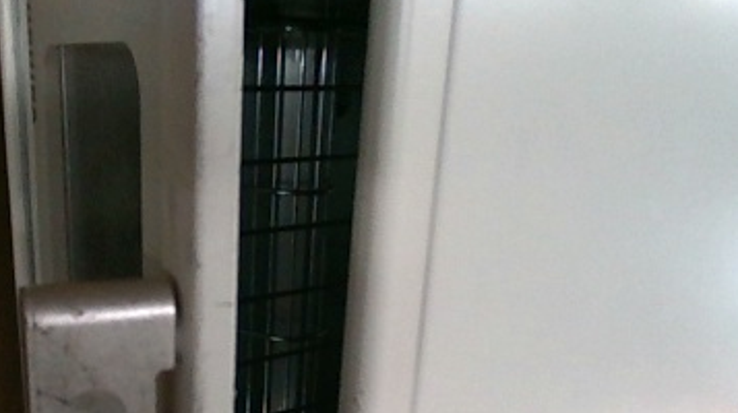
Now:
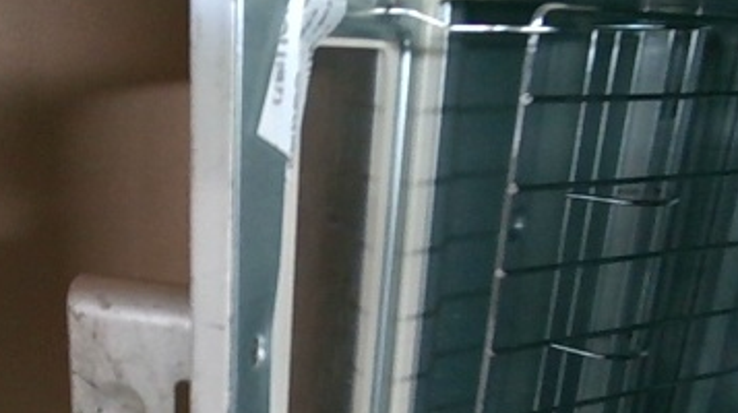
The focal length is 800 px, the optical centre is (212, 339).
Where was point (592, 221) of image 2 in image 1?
[264, 210]
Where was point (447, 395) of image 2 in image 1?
hidden
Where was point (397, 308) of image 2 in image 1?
hidden
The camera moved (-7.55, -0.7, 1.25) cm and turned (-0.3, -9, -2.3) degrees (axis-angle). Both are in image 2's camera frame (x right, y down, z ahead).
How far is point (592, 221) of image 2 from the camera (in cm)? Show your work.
In image 1: (264, 210)
Lens distortion: small
Without the rotation = (264, 210) rotated by (0.3, 9, 2.3) degrees = (398, 207)
Parallax in x = 398 - 592 = -194 px
Pixels from centre = 398 - 212 = 186 px
Depth = (focal length * move right - pixels from centre * move ahead) / parallax = (800 * (-7.55) - 186 * 1.25) / (-194) = (-6040 - 232.5) / (-194) = -6272.5 / (-194) = 32.3 cm
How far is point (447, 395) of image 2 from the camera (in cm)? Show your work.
In image 1: hidden, so can't triangulate
Depth ≈ 30.8 cm
